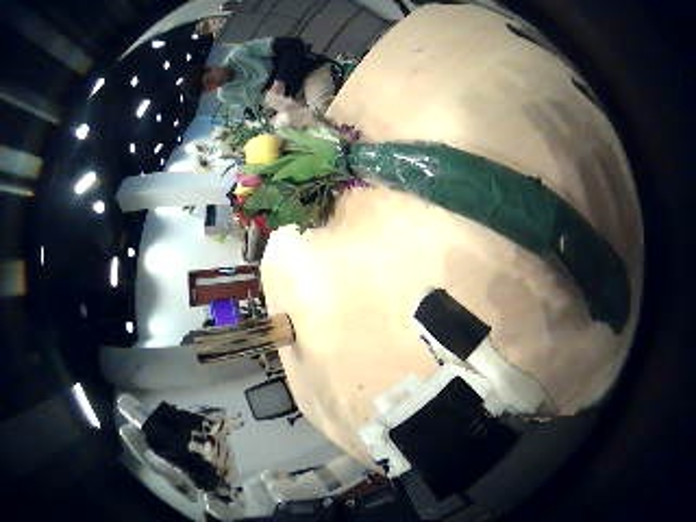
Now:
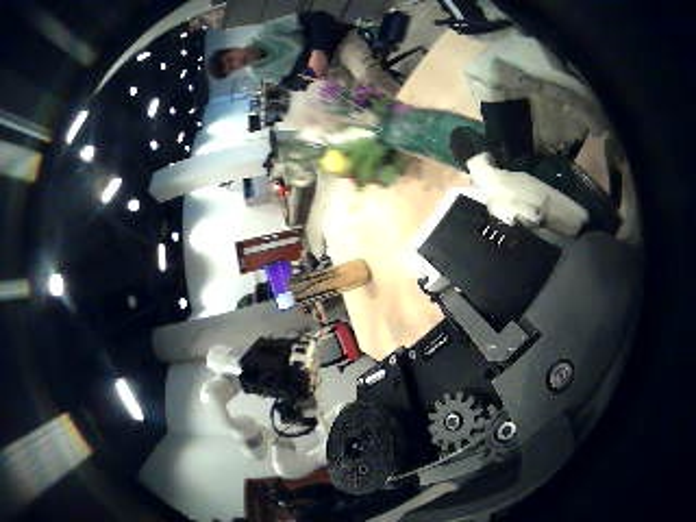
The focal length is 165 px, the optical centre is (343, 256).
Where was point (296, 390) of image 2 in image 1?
moved
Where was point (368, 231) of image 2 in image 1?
[291, 285]
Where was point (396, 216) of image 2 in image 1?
[311, 273]
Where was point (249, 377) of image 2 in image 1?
moved
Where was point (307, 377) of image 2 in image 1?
moved
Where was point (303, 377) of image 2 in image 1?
moved
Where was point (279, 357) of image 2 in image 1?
moved
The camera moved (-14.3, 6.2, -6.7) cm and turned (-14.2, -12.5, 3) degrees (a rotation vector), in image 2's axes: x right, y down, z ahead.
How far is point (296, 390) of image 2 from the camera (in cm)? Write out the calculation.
Same point in image 1: it moved, so can't triangulate
Estimated depth: about 25.8 cm
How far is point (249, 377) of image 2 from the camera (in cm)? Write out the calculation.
Same point in image 1: it moved, so can't triangulate
Estimated depth: about 25.7 cm
